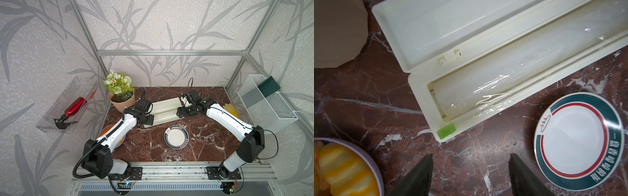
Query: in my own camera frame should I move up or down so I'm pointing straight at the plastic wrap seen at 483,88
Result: up
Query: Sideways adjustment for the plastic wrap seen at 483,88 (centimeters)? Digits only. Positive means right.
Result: +1.8
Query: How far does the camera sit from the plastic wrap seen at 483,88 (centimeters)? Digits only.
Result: 14.4
